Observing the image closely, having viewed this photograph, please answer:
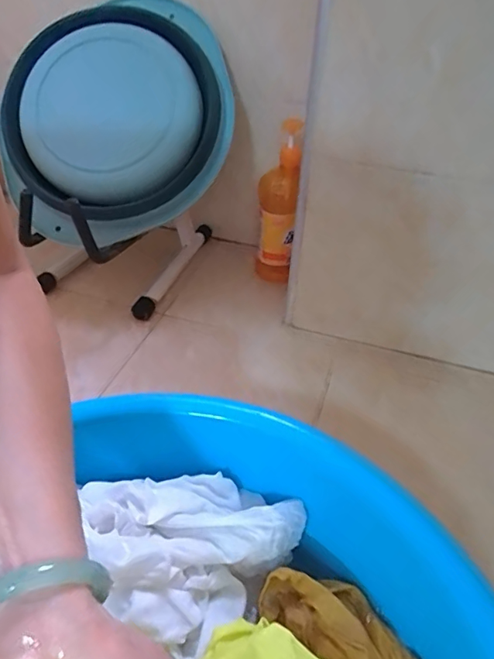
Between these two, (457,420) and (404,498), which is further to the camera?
(457,420)

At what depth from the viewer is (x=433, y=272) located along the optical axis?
2.129ft

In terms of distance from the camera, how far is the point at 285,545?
0.38m

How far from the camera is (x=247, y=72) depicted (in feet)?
2.53

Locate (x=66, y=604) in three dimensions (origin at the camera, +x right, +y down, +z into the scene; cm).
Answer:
(-8.6, 13.1, 22.6)

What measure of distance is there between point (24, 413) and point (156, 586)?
6.86 inches

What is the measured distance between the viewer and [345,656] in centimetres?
34.1

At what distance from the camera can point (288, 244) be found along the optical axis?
823mm

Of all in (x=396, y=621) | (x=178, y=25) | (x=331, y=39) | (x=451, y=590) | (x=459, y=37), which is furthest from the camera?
(x=178, y=25)

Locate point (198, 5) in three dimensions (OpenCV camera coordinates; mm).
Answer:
(-76, -509, 746)

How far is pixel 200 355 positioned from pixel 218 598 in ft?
1.30

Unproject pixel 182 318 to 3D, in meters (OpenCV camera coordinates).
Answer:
(-0.109, -0.018, 0.795)

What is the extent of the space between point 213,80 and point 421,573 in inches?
27.07

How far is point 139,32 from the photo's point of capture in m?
0.74

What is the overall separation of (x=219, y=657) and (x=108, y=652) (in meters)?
0.13

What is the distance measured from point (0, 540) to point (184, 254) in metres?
0.73

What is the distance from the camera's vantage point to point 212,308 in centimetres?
83.4

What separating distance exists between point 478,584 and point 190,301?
0.64 metres

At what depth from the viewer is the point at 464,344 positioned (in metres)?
0.70

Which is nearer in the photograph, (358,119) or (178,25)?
(358,119)

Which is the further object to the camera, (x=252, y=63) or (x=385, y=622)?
(x=252, y=63)

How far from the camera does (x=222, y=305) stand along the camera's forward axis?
0.84 metres

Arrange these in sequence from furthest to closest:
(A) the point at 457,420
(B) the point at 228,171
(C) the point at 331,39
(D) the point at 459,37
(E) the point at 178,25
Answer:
(B) the point at 228,171 → (E) the point at 178,25 → (A) the point at 457,420 → (C) the point at 331,39 → (D) the point at 459,37
